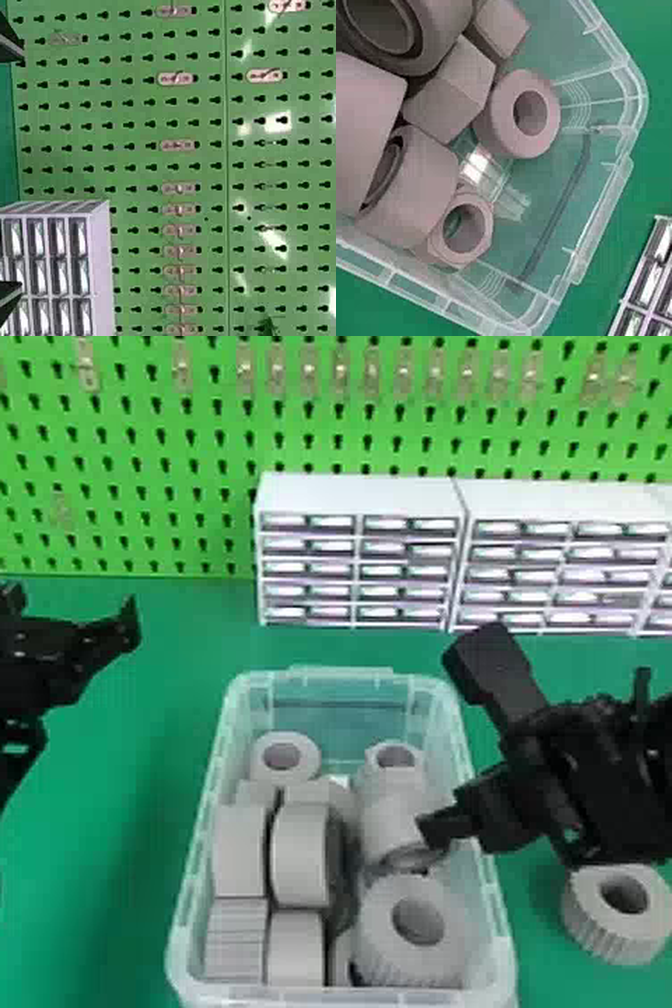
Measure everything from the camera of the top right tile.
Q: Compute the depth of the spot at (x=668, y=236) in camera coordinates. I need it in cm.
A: Around 57.3 cm.
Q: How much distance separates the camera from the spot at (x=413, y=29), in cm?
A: Around 20.9 cm.
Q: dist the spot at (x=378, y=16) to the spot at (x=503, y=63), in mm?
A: Around 127 mm.
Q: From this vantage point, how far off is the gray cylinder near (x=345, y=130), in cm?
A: Around 18.7 cm.
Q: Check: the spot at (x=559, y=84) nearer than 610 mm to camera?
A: Yes.
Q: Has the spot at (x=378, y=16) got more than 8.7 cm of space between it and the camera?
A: Yes.
